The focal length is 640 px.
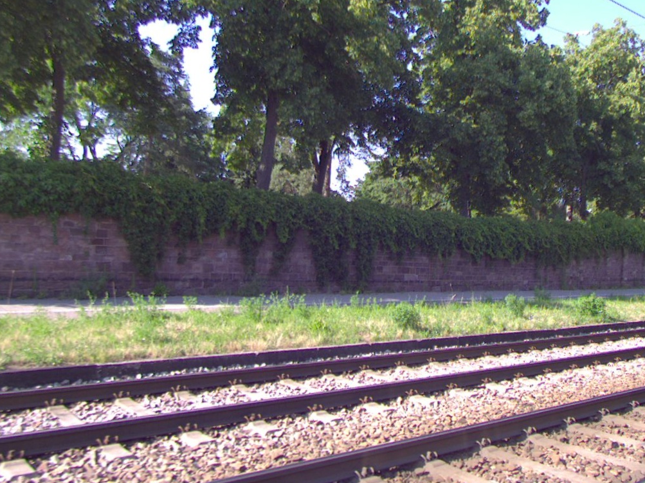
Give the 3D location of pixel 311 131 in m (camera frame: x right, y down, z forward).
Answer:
(-0.34, -3.46, 21.08)

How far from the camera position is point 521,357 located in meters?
9.84

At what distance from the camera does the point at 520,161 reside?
31.0 meters

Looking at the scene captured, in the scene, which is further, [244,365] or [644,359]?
[644,359]

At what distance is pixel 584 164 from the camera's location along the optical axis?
3824 cm

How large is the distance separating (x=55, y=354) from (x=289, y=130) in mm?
14153

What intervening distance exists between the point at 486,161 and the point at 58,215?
1794 cm

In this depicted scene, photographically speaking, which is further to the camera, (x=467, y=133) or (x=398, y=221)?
(x=467, y=133)

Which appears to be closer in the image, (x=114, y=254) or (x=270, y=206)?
(x=114, y=254)

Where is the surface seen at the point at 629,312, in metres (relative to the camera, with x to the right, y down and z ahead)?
(7.60, 1.69, 15.47)

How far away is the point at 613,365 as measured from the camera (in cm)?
901

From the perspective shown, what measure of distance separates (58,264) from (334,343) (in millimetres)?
7867

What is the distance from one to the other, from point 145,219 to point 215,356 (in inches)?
313

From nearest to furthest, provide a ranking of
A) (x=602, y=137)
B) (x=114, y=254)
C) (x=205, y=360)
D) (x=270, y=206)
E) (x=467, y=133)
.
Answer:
1. (x=205, y=360)
2. (x=114, y=254)
3. (x=270, y=206)
4. (x=467, y=133)
5. (x=602, y=137)

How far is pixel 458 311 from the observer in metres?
13.8

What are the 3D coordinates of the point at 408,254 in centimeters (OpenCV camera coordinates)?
(292, 40, 2142)

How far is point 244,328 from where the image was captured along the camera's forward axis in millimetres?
9073

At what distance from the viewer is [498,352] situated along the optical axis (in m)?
10.1

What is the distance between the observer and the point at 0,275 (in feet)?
44.3

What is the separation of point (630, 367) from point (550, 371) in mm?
1505

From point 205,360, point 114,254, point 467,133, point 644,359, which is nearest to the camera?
point 205,360

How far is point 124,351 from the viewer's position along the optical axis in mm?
7481

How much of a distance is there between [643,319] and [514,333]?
528cm
